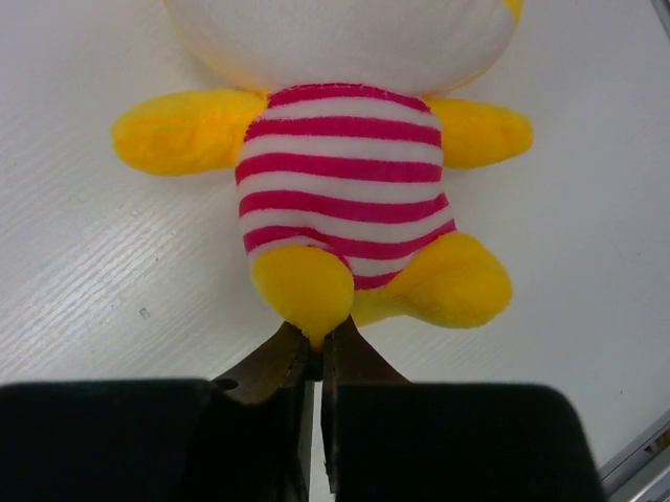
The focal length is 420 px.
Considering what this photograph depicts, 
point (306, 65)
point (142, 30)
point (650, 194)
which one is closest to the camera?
point (306, 65)

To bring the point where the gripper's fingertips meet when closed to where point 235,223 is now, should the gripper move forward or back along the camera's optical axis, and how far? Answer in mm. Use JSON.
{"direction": "forward", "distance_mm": 36}

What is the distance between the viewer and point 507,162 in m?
0.205

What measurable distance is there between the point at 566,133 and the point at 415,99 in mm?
114

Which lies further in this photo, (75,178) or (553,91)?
(553,91)

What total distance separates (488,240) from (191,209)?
0.144 meters

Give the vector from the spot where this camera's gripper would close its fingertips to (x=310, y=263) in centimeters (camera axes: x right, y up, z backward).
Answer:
(-0.3, 1.6, 2.7)

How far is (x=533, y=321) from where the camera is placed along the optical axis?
22.2 centimetres

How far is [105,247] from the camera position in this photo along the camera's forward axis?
0.177m

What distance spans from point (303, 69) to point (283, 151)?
0.028m

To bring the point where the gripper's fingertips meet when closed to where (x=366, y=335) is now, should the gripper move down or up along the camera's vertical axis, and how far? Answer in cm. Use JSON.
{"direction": "down", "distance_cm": 2.1}

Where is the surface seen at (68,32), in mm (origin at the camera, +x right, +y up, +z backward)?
(-107, 88, -162)

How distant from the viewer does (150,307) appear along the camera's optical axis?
0.184 metres

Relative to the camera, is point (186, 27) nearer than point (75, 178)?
Yes

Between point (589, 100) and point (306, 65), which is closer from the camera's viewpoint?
point (306, 65)

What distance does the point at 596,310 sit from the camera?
0.749 feet

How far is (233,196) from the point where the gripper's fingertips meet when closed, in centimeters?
6.9

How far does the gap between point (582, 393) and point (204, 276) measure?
0.219 meters

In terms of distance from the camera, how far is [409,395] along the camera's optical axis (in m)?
0.034

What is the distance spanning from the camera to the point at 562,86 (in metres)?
0.204

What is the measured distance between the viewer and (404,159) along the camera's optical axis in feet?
0.435

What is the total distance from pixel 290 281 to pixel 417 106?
7.2 cm

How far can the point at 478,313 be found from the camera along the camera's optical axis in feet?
0.440

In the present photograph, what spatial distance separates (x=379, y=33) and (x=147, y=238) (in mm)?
125

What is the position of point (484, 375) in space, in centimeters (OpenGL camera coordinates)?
(7.9, -6.6, -22.1)

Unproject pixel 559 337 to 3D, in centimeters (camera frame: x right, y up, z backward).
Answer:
(12.3, -4.6, -22.7)

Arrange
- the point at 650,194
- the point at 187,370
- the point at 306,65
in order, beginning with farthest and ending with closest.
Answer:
1. the point at 650,194
2. the point at 187,370
3. the point at 306,65
